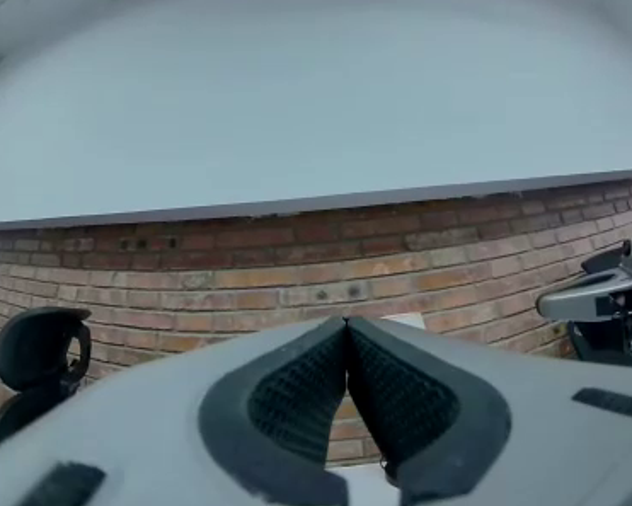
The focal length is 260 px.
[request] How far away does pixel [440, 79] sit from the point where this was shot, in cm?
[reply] 66.6 cm
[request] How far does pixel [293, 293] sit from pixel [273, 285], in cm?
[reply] 6.2 cm
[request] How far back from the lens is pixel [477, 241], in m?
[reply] 0.702 m
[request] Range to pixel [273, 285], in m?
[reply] 0.732 m
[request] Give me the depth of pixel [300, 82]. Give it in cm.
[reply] 69.9 cm
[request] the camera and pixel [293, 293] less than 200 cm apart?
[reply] yep
